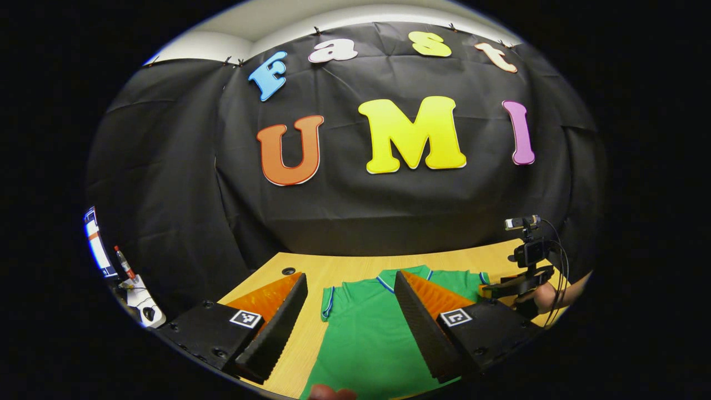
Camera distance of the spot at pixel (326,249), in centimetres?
68.9

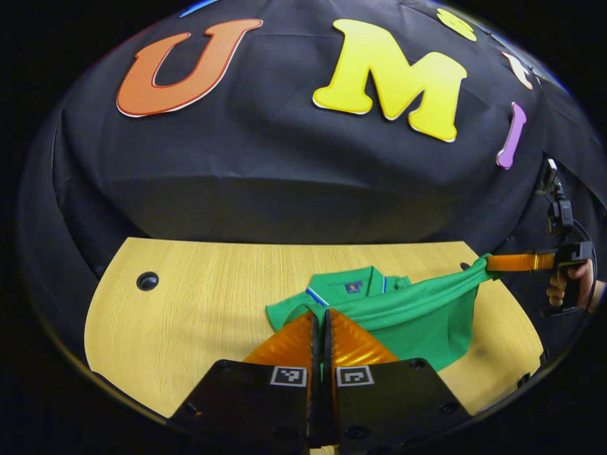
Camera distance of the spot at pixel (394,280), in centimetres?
39.6

